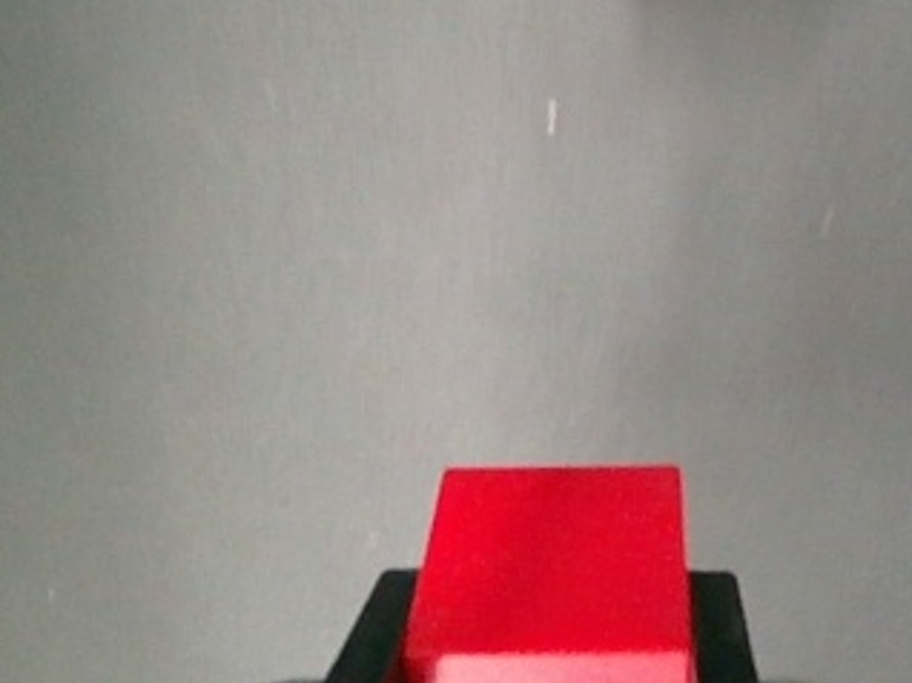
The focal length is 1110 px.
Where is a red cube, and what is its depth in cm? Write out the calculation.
Position in the image: (552, 635)
Edges: (405, 651), (692, 646)
Apparent size = sqrt((692 - 405)^2 + (651 - 646)^2) = 287 px
Actual size ≈ 3.3 cm
Distance = focal length * actual size / apparent size = 1110 * 3.3 / 287 = 12.8 cm
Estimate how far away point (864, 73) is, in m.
0.240
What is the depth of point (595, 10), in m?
0.234
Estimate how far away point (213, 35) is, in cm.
23.8
